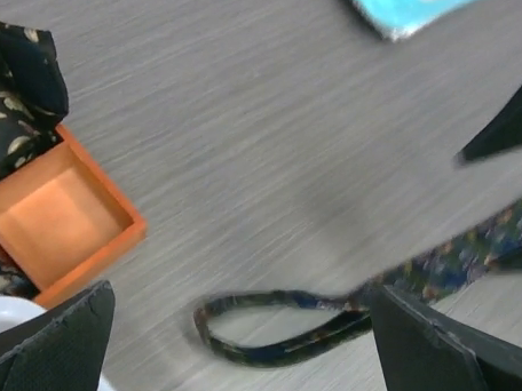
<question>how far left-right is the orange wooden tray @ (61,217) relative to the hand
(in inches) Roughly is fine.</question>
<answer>Left 6 inches</answer>
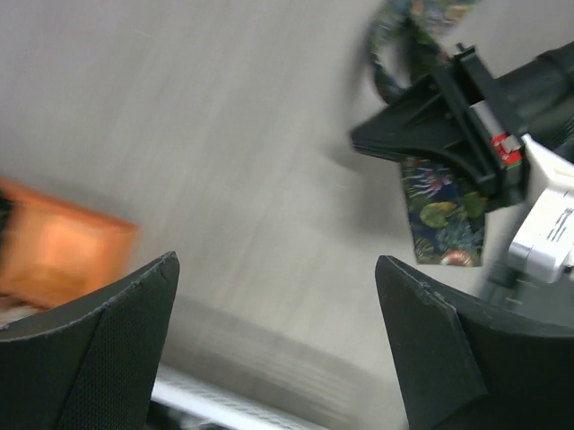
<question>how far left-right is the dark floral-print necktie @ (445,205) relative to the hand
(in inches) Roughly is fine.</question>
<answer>Right 4 inches</answer>
